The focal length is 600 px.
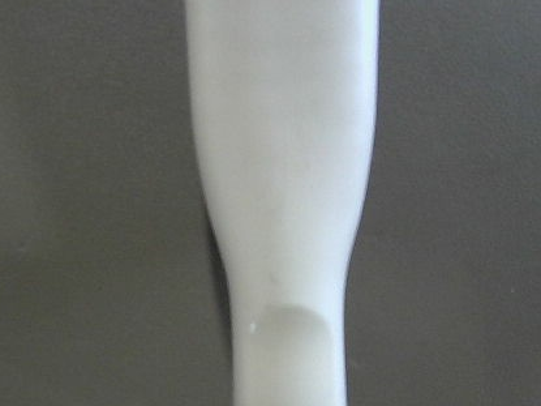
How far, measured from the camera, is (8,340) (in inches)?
7.32

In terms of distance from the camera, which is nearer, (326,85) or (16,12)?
(326,85)

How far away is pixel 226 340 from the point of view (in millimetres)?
189

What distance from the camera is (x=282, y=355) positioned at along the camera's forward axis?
0.437 feet

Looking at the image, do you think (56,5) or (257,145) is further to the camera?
(56,5)

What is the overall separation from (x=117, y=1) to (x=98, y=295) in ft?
0.293

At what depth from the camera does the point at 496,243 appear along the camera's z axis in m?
0.190

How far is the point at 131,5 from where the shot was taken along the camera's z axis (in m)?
0.177

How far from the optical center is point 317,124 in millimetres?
134

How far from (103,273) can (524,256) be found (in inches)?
5.14

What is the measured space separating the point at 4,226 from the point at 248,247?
9.1cm

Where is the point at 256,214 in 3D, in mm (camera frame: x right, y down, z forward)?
(-3, 3, 133)

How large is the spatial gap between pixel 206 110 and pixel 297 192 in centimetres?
2.8

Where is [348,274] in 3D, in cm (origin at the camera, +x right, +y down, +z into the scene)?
(2.4, 2.2, 18.9)

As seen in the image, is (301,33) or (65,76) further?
(65,76)

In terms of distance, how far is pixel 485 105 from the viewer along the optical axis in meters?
0.185

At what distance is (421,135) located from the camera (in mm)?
185

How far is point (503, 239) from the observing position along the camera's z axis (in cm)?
19.0

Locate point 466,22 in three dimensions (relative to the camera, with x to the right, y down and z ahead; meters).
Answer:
(0.057, -0.053, 0.182)

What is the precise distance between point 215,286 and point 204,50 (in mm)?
78
